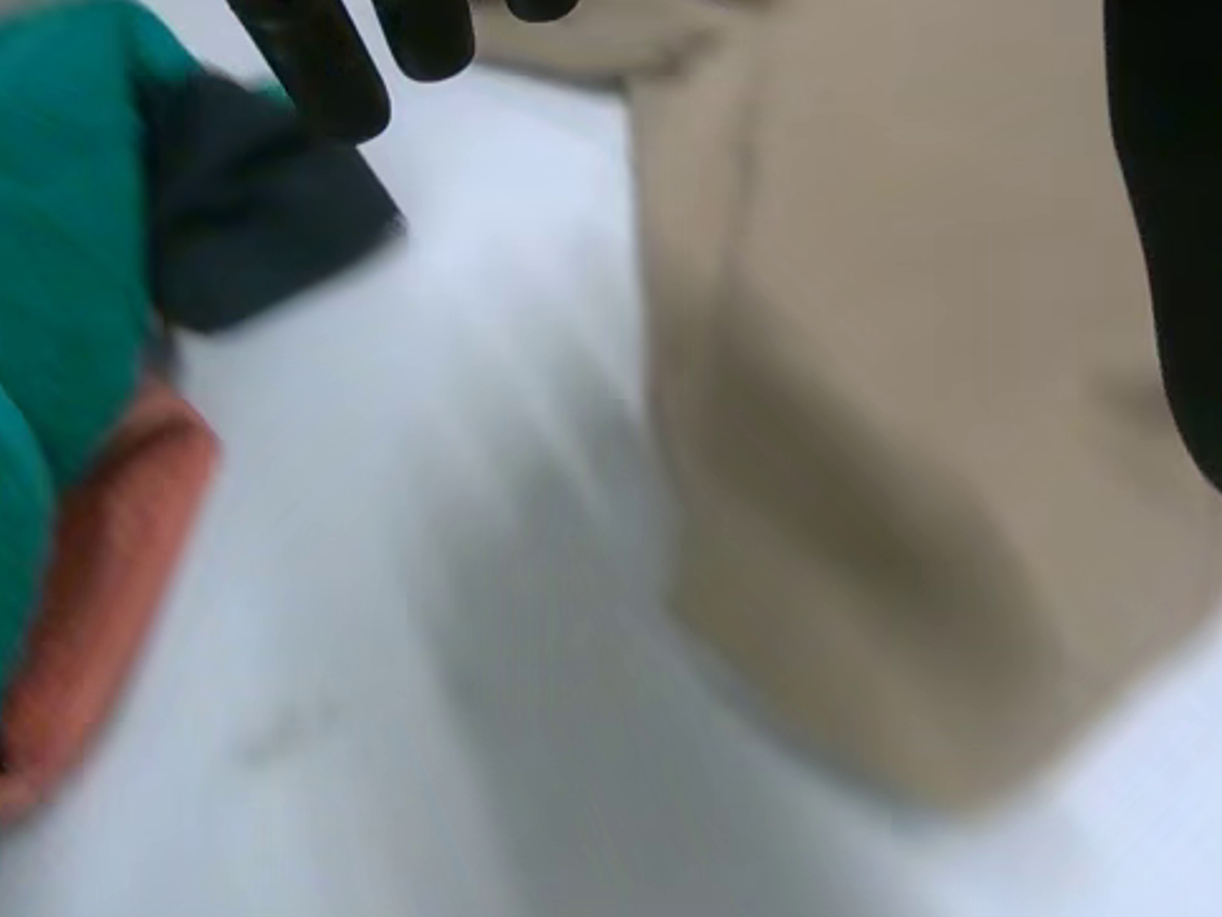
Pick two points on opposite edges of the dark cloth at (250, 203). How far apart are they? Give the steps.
Physical size: about 8.5 cm
Endpoints: (188, 78), (295, 293)
Apparent size = sqrt((295 - 188)^2 + (293 - 78)^2) = 240 px
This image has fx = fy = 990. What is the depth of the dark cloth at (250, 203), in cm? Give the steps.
Depth = focal length * physical size / apparent size = 990 * 8.5 / 240 = 35.1 cm
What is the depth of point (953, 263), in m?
0.28
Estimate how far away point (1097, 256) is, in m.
0.27
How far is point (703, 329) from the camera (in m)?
0.29
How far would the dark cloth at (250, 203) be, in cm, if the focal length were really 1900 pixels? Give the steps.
Depth = focal length * physical size / apparent size = 1900 * 8.5 / 240 = 67.3 cm
